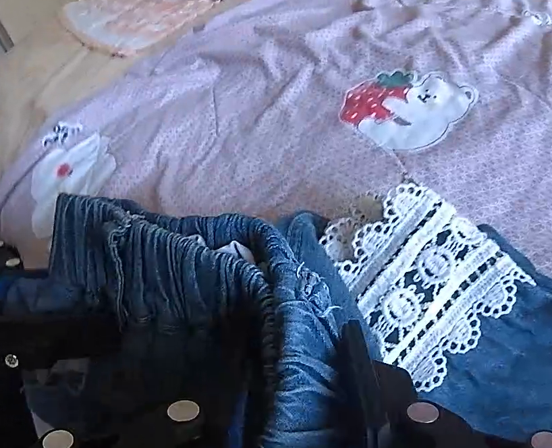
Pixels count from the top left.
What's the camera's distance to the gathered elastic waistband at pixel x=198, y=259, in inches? 4.8 in
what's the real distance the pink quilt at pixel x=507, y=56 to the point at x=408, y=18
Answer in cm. 10.8 cm
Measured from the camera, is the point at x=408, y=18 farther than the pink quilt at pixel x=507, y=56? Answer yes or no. Yes
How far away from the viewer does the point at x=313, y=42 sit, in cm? 34.5 cm
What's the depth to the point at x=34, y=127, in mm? 437 mm
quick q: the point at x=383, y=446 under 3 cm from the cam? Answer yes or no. No
